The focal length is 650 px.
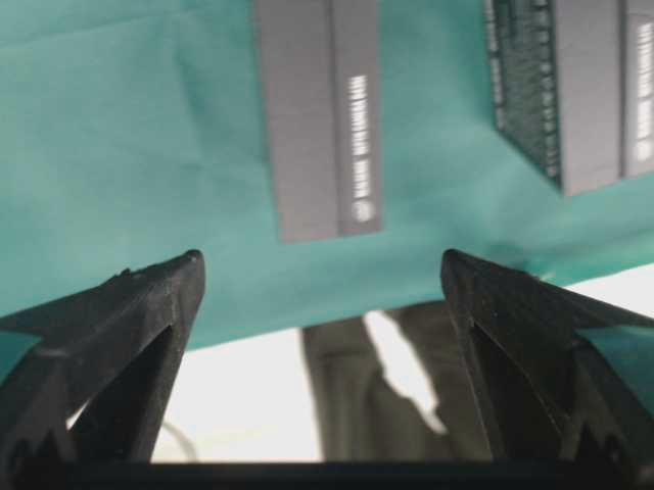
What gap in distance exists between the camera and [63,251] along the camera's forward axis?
0.41 meters

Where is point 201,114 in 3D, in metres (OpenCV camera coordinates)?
(-0.067, -0.073, 0.377)

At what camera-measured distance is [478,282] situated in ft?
0.43

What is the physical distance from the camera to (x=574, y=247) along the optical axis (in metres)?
0.47

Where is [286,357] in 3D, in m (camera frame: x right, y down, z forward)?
(-0.045, 0.175, 0.965)

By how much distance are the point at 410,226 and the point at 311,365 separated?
0.58 meters

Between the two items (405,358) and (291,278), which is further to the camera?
(405,358)

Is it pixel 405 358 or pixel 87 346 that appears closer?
pixel 87 346

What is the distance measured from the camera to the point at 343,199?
0.31 metres

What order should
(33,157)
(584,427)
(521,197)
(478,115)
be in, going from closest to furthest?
(584,427)
(33,157)
(478,115)
(521,197)

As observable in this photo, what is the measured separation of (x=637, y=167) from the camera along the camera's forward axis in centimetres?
34.0

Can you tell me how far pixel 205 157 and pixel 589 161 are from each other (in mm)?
214

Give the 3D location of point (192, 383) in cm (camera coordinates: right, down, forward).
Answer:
(-17.9, 20.7, 93.7)

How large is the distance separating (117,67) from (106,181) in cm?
6.9

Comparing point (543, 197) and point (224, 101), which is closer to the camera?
point (224, 101)

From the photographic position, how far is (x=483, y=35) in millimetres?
377

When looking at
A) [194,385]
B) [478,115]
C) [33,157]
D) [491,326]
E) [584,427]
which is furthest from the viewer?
[194,385]

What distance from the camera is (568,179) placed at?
0.33 metres

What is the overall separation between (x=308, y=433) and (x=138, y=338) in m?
0.97

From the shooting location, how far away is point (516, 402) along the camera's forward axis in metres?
0.13

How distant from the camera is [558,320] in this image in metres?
0.11

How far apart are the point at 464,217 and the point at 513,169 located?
0.146 feet

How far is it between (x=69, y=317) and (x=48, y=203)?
0.30 m
